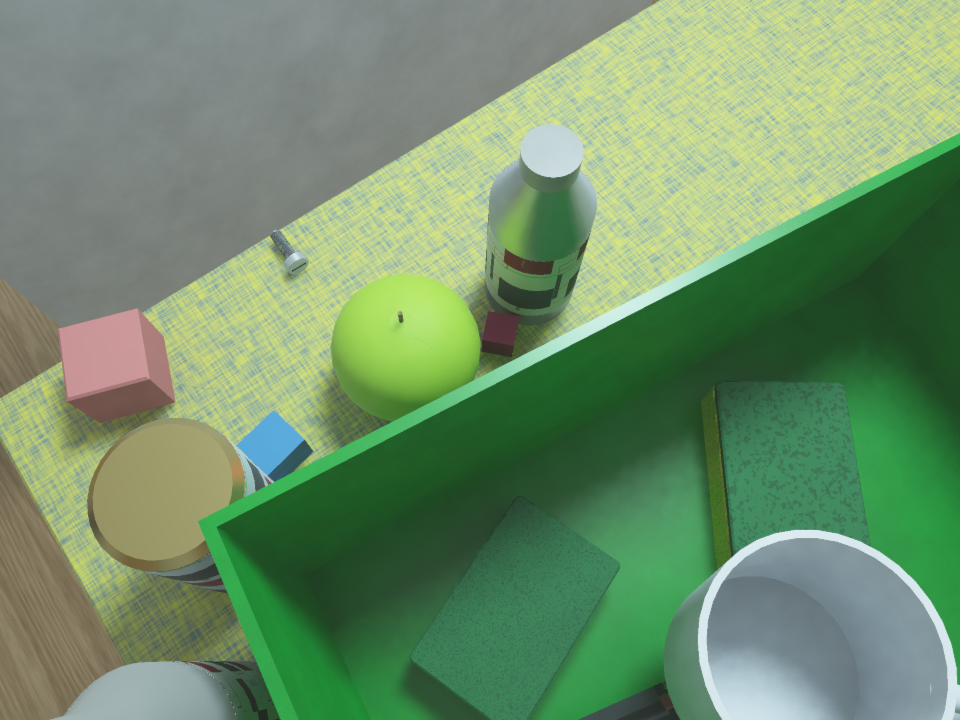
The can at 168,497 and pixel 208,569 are 4.0 cm apart.
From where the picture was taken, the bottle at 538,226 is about 39.3 cm away.
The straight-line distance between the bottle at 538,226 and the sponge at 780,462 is 18.6 cm.
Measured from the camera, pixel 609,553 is 44.1 cm away.
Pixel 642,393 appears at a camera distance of 47.6 cm.
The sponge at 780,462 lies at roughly 42.8 cm from the camera.
